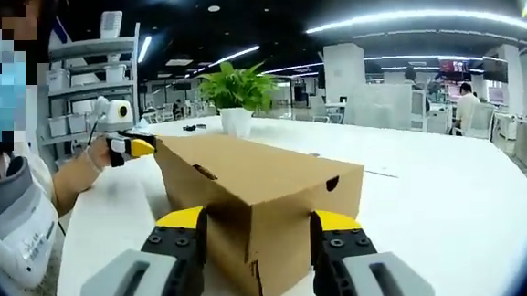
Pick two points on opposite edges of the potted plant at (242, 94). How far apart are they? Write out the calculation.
True size ≈ 27.9 cm
Edges: (218, 109), (270, 77)
Size in the image = √((270 − 218)² + (109 − 77)²) = 61 px
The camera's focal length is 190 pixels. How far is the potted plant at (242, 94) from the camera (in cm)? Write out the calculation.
Distance from the camera = focal length × true size ÷ size in the image = 190 × 27.9 ÷ 61 = 86.9 cm
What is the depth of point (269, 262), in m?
0.10
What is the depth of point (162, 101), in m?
5.38
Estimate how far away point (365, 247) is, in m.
0.06
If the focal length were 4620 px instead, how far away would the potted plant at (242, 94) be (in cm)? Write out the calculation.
Distance from the camera = focal length × true size ÷ size in the image = 4620 × 27.9 ÷ 61 = 2113.1 cm
